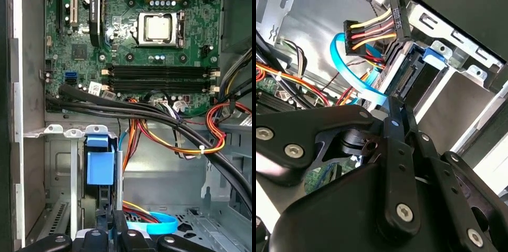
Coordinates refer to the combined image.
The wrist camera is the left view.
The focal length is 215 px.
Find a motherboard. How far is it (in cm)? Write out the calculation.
Location: (140, 38)
Opposite edges: (45, 50), (217, 57)
Size in the image = √((217 - 45)² + (57 - 50)²) = 172 px
Physical size ≈ 24.3 cm
Distance from the camera = focal length × physical size / size in the image = 215 × 24.3 / 172 = 30.4 cm
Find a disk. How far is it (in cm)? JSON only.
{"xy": [100, 165], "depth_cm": 17.1}
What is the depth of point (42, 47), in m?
0.295
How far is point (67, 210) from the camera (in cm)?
29.5
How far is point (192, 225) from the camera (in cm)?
29.2
